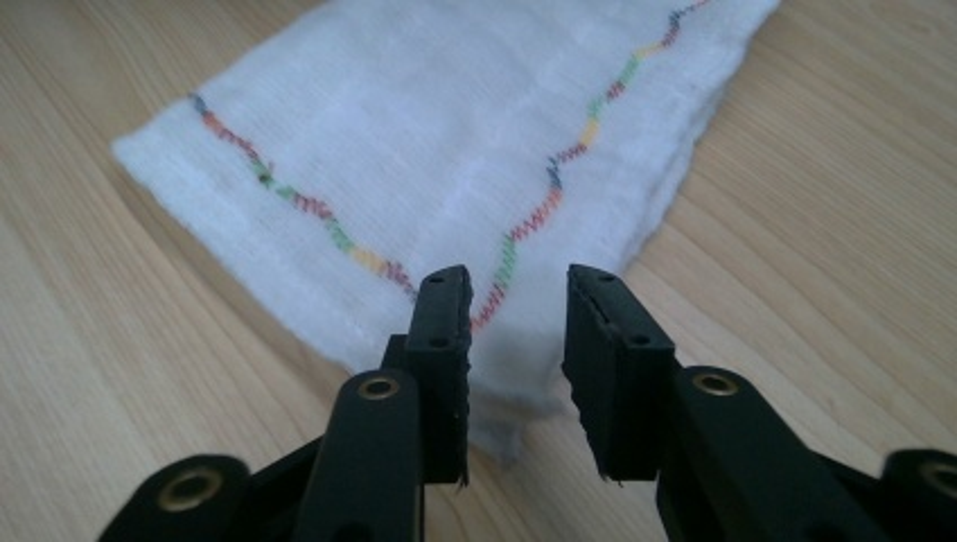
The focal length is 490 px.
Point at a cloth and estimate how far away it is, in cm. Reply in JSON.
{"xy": [452, 147], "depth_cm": 15.8}
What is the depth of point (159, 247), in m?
0.138
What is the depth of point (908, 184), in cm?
18.0
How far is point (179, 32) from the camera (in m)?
0.177
